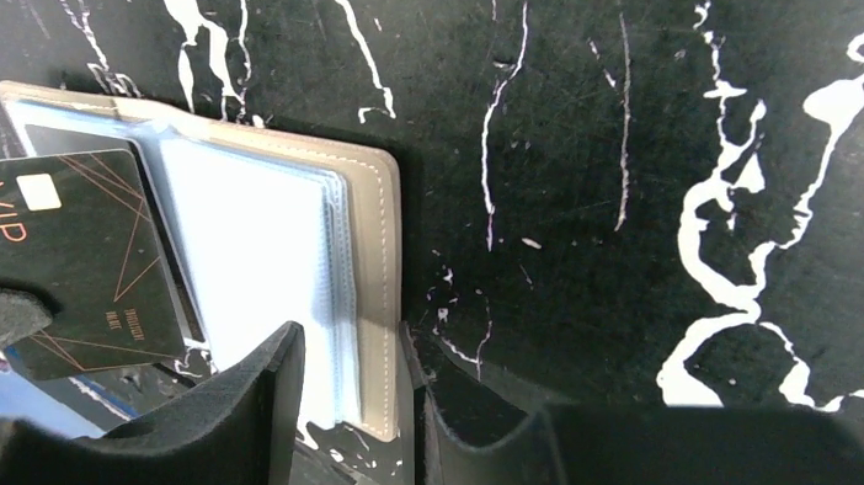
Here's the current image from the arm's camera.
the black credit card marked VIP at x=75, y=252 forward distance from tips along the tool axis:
1.2 inches
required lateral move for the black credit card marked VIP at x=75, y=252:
left
